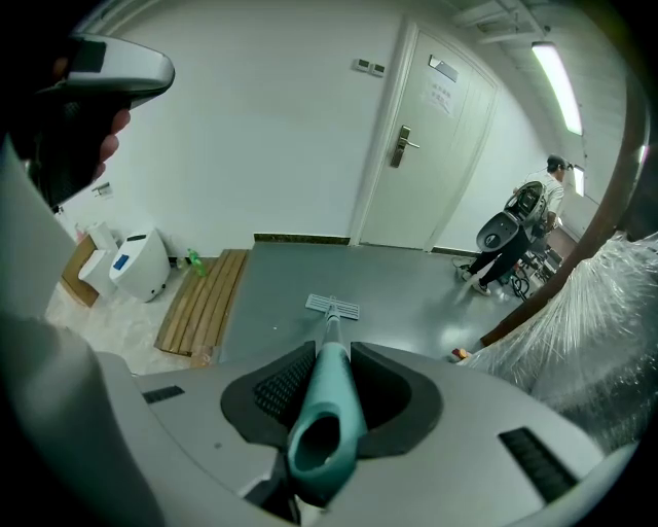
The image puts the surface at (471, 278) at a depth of 64.4 inches.
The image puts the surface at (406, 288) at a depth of 55.1 inches.
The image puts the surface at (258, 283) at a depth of 45.8 inches.
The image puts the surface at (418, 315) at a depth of 47.0 inches.
